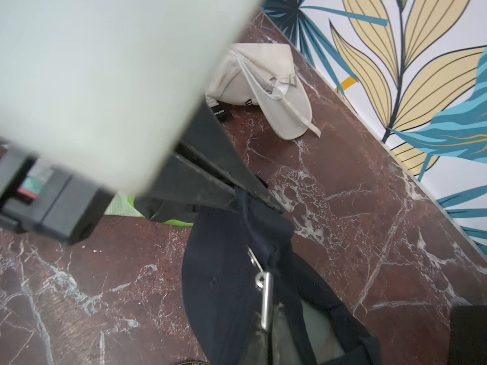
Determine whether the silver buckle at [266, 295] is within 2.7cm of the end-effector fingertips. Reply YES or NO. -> YES
